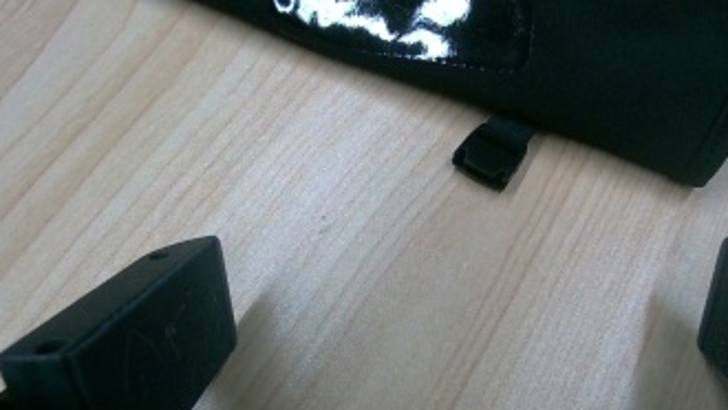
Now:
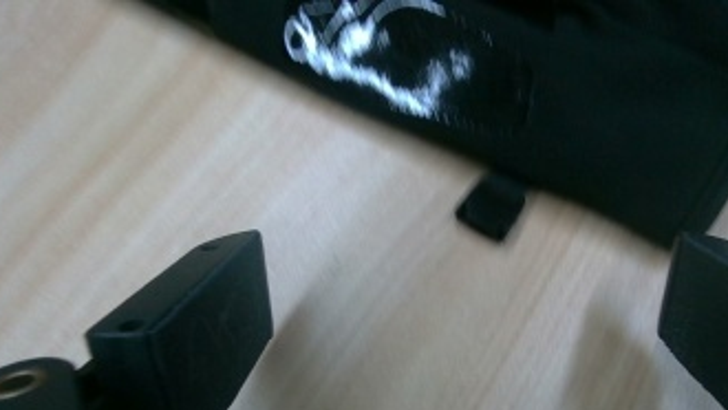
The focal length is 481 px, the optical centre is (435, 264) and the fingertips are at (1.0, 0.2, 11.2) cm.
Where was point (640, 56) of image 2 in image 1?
out of view
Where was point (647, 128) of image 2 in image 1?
[652, 66]
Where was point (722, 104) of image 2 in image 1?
out of view
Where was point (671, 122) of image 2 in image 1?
[676, 60]
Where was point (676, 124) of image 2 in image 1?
[680, 62]
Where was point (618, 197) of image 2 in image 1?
[625, 136]
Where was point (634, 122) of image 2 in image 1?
[638, 59]
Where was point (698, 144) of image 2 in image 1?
[703, 83]
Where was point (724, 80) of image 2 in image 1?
out of view
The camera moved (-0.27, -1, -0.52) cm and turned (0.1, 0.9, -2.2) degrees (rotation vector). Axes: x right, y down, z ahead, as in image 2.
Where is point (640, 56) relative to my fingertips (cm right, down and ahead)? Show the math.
Match in image 1: out of view, so can't triangulate
Depth by eye ≈ 12.7 cm
Right of the camera = (x − centre x) × depth / focal length = (640 − 435) × 12.7 / 481 = 5.4 cm
Down from the camera = (y − centre y) × depth / focal length = (56 − 264) × 12.7 / 481 = -5.5 cm
Offset = (right, down, depth) − fingertips = (5.4, -5.5, 12.7) − (1.0, 0.2, 11.2) = (4.4, -5.7, 1.5) cm
Between the fingers? no
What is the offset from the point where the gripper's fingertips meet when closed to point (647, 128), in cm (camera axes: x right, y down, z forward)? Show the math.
Match in image 1: (652, 66)
Lens distortion: small
With the camera's turn undone = (652, 66) rotated by (-0.1, -0.9, 2.2) degrees = (650, 77)
Disparity in y = 77 − 128 = -51 px
Pixels from centre = 77 − 264 = -187 px
Depth = (focal length × move down − pixels from centre × move ahead) / disparity = (481 × (-1) − (-187) × (-0.52)) / (-51) = (-481 − 97.24) / (-51) = -578.24 / (-51) = 11.3 cm
Right of the camera = (x − centre x) × depth / focal length = (647 − 435) × 11.3 / 481 = 5.0 cm
Down from the camera = (y − centre y) × depth / focal length = (128 − 264) × 11.3 / 481 = -3.2 cm
Offset = (right, down, depth) − fingertips = (5.0, -3.2, 11.3) − (1.0, 0.2, 11.2) = (4.0, -3.4, 0.1) cm
Between the fingers? no
